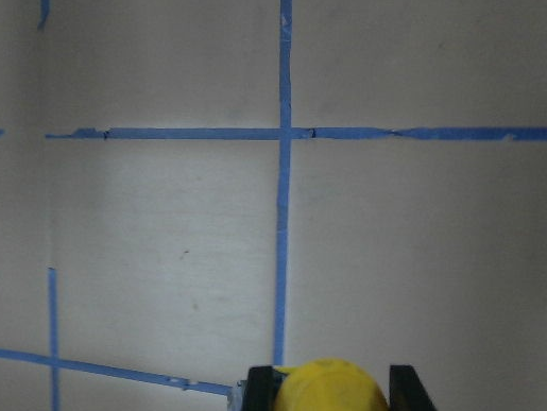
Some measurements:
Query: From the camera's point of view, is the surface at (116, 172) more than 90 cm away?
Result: nope
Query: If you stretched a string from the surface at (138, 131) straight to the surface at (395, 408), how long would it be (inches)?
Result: 14.6 in
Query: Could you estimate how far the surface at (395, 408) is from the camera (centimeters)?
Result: 14.3 cm
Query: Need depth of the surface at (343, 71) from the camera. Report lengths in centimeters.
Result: 39.6 cm
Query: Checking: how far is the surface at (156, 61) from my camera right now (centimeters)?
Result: 44.6 cm
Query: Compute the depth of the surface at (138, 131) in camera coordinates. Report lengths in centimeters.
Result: 45.4 cm
